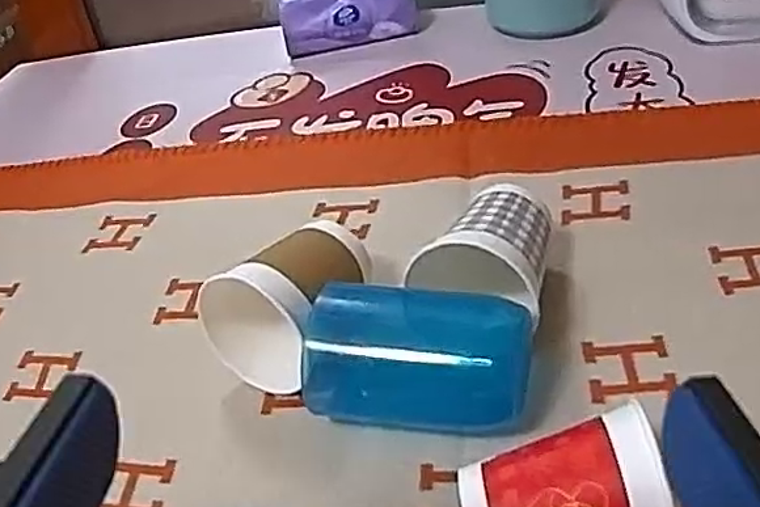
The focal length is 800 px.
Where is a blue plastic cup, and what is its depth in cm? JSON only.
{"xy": [389, 355], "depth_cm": 36.4}
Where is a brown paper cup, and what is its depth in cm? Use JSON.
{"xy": [252, 308], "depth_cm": 41.0}
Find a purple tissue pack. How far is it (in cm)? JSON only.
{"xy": [354, 7], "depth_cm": 77.8}
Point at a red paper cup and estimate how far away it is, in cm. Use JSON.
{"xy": [571, 503], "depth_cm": 27.1}
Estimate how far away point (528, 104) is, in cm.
64.4
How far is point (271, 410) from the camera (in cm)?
40.7
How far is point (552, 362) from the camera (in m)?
0.40
